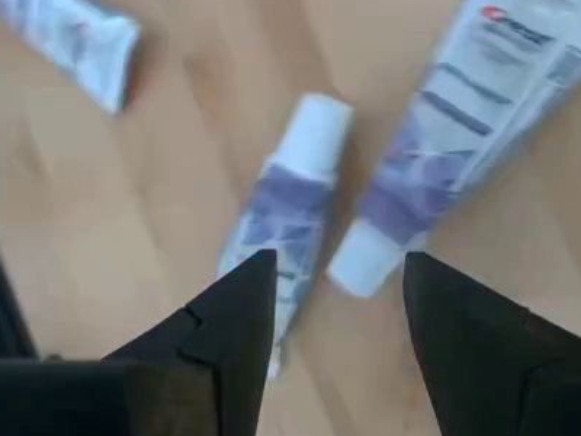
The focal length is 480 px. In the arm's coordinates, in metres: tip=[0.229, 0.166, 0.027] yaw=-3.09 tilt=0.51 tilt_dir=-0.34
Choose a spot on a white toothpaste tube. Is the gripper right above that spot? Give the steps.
White toothpaste tube: at (552, 2)
Where the gripper would land: (388, 238)
Offset right in the picture ~ 0.036 m
Offset up in the picture ~ 0.062 m
Picture right, in the arm's axes = (cos(yaw), sin(yaw)) = (cos(-3.09), sin(-3.09)) = (-0.999, -0.052)
Picture up, in the arm's axes = (-sin(yaw), cos(yaw)) = (0.052, -0.999)
Move = offset right * picture right + offset up * picture up = 0.036 * (-0.999, -0.052) + 0.062 * (0.052, -0.999) = (-0.033, -0.064) m
Goal = tip + move = (0.229, 0.166) + (-0.033, -0.064) = (0.196, 0.102) m
Length of the move = sqrt((-0.033)**2 + (-0.064)**2) = 0.072 m
Lined up (within 0.02 m)? 0.072 >= 0.02, so no
